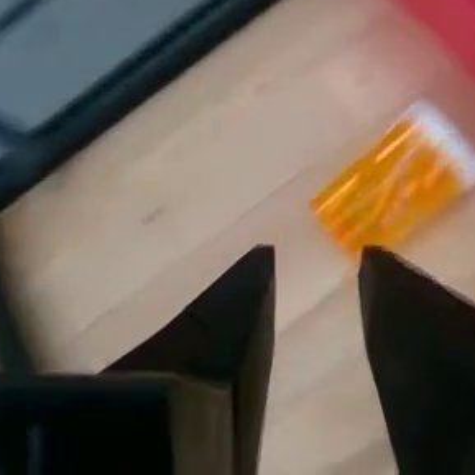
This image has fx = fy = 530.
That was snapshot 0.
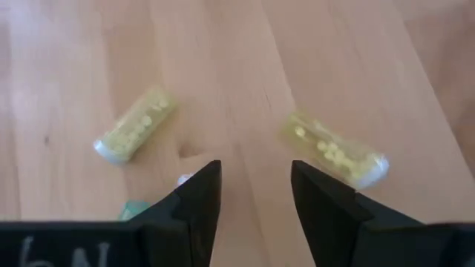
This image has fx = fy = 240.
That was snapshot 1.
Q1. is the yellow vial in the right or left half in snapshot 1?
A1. left

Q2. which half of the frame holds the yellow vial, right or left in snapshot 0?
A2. right

